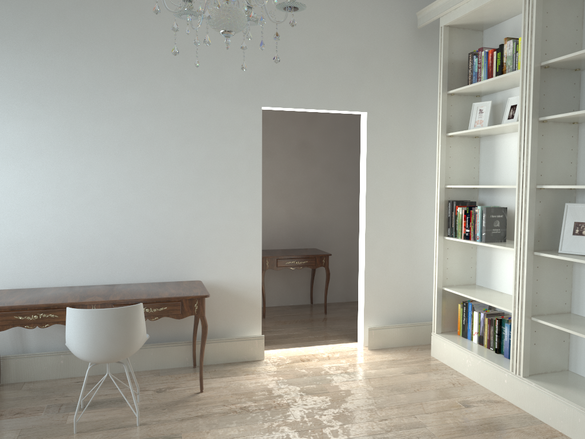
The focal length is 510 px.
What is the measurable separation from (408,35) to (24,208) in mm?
3314

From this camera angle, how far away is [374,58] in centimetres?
424

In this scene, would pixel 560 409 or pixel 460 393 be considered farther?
pixel 460 393

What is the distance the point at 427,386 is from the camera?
3.51 m

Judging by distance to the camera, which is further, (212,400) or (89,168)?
(89,168)

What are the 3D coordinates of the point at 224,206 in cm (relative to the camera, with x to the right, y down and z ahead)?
(-53, -10, 396)

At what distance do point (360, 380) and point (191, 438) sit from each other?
133 cm

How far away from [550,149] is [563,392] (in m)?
1.45

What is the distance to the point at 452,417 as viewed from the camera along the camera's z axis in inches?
120

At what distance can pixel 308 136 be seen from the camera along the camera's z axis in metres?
5.81

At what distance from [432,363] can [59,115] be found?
3.34 m

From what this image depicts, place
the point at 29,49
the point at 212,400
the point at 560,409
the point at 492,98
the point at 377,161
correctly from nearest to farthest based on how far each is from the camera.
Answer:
the point at 560,409 → the point at 212,400 → the point at 29,49 → the point at 492,98 → the point at 377,161

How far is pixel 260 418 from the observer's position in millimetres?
3017

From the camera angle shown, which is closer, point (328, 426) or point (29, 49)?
point (328, 426)

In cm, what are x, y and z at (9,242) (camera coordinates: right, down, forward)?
(-198, 16, 354)

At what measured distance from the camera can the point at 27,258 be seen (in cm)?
359

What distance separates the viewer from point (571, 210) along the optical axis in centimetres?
305

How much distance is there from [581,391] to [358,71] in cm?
280

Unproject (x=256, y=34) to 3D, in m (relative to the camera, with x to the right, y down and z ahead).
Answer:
(-0.28, -1.44, 3.94)

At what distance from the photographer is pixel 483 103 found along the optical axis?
3850 mm

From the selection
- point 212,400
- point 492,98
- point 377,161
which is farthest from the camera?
point 377,161

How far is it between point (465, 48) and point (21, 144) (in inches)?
134

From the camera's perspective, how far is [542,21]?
306cm
